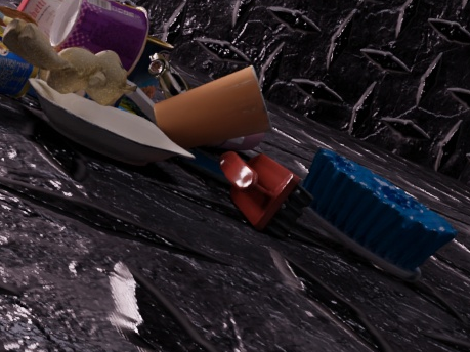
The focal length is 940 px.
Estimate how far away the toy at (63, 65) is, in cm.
96.4
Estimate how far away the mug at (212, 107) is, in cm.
107.4
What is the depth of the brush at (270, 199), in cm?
94.8
